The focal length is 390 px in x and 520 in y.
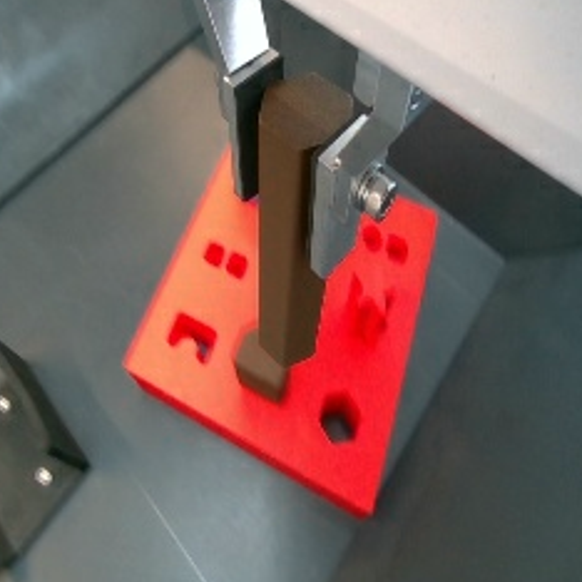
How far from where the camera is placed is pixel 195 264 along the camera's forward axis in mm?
379

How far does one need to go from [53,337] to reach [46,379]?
0.116 feet

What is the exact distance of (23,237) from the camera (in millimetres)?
449

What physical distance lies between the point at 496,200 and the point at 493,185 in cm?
1.3

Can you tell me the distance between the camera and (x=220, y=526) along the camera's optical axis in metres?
0.341

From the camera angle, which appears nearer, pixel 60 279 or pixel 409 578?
pixel 409 578

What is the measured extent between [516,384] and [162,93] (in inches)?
19.63

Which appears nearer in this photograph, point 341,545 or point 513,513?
point 513,513

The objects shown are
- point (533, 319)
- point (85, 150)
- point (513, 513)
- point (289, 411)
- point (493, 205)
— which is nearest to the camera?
point (513, 513)

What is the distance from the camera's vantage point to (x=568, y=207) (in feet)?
1.231

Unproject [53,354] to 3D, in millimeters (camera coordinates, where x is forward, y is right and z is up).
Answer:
(398, -251, -50)

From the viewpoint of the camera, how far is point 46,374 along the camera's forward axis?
39.0cm

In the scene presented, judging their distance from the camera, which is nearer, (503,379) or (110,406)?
(503,379)

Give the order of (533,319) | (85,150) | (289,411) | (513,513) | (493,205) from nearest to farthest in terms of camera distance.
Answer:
(513,513), (289,411), (533,319), (493,205), (85,150)

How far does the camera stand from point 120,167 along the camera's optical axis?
48.7cm

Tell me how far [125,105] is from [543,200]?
514 mm

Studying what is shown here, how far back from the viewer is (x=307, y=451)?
317 millimetres

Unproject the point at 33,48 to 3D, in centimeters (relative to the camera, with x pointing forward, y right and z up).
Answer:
(47.1, -32.5, 23.0)

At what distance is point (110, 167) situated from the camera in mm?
488

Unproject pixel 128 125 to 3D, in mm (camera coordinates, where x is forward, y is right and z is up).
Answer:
(514, -221, 169)

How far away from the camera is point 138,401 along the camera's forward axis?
14.99 inches

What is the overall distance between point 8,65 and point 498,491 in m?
0.615

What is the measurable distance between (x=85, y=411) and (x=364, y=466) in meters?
0.271
